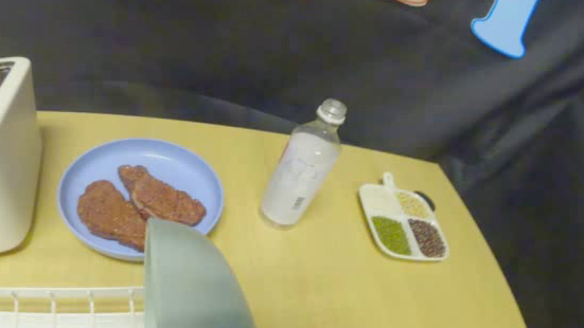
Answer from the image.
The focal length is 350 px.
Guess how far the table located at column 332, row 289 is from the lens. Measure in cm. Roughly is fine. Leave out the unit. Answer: 40
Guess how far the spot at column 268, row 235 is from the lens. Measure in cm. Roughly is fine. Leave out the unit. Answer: 44
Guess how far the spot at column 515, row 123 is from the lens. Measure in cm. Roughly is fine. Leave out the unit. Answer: 79
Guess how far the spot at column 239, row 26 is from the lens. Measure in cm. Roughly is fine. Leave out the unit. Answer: 57
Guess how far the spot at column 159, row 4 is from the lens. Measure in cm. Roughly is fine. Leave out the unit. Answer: 51
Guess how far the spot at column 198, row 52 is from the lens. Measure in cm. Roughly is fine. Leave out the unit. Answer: 60
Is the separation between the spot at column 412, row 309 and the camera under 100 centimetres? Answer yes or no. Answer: yes
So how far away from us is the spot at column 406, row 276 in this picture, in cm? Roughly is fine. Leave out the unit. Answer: 47
